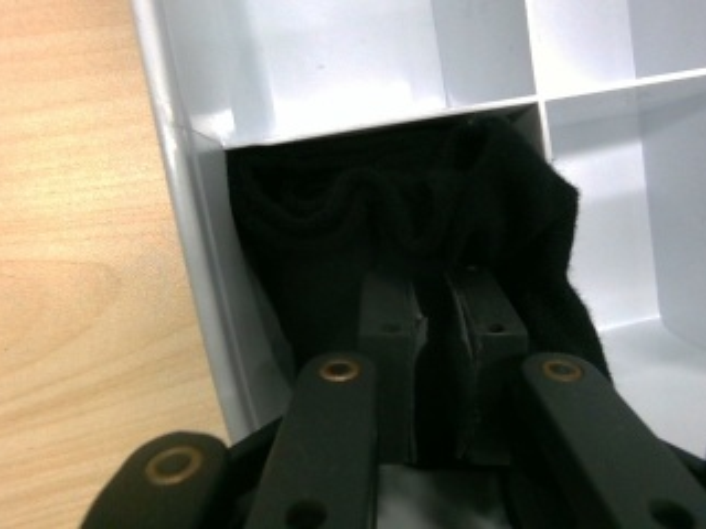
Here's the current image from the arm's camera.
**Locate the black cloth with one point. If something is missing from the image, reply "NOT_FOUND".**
[393, 221]

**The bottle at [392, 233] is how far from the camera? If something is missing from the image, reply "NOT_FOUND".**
NOT_FOUND

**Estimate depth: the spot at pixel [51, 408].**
5.5 inches.

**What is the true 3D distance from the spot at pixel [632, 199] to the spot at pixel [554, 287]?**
3.7 inches.

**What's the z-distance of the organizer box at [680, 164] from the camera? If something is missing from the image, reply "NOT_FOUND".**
5.1 inches.

